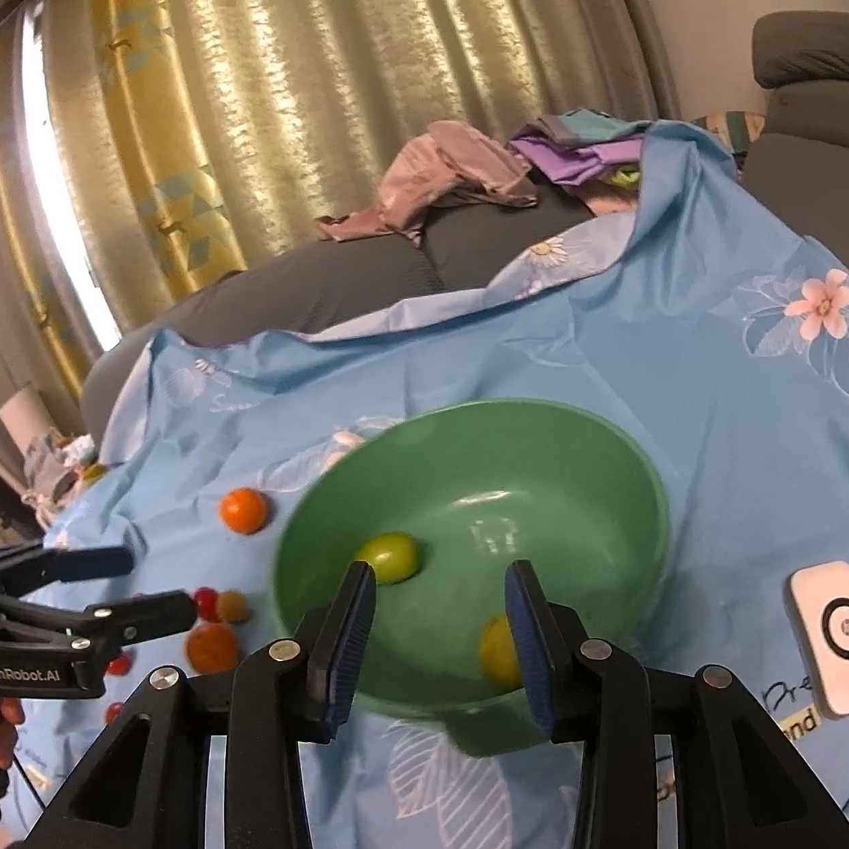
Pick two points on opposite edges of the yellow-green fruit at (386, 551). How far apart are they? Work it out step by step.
Actual span ≈ 3.5 cm
Edge pixels: (373, 538), (411, 577)
Span in the image = √((411 − 373)² + (577 − 538)²) = 54 px
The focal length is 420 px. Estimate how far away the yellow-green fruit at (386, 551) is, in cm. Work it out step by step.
Distance from the camera = focal length × actual span / span in the image = 420 × 3.5 / 54 = 27.2 cm
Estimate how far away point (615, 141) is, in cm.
44.4
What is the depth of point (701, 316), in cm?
45.7
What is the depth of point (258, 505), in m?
0.356
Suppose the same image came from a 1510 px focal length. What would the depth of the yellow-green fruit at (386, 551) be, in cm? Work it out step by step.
Distance from the camera = focal length × actual span / span in the image = 1510 × 3.5 / 54 = 97.9 cm
